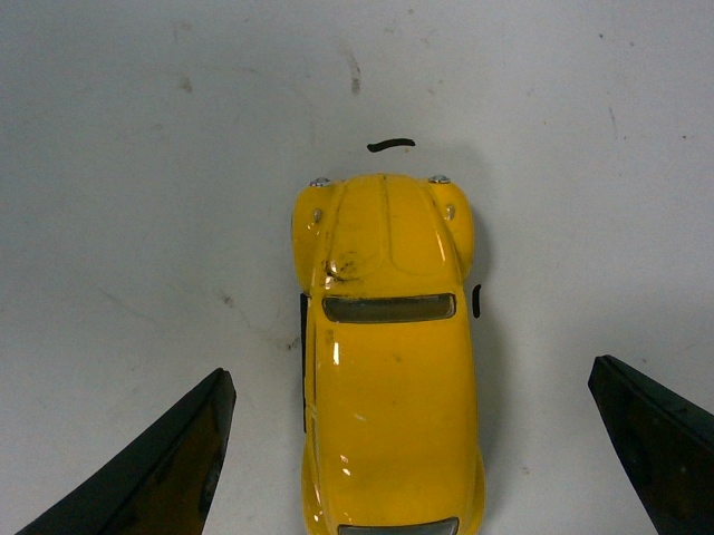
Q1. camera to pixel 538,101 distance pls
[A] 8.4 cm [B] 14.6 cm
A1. [B] 14.6 cm

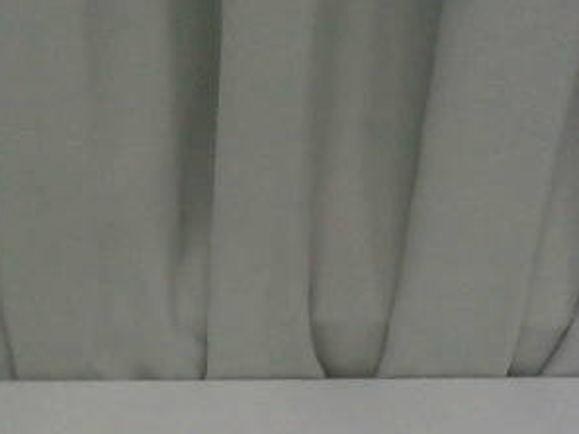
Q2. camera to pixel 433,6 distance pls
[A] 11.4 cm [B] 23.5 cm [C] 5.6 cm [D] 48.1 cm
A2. [D] 48.1 cm

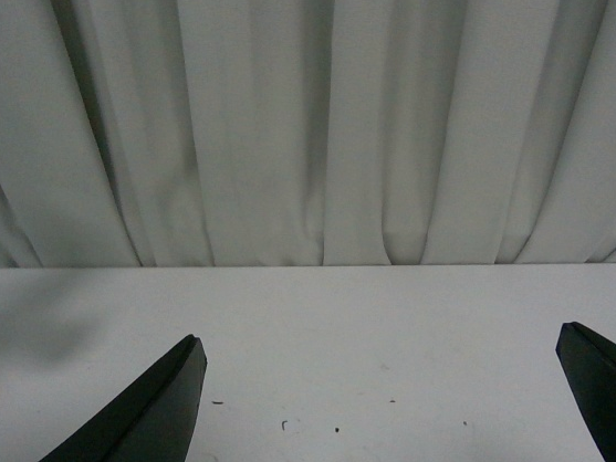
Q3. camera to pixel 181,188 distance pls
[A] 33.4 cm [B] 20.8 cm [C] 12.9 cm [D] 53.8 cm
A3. [D] 53.8 cm

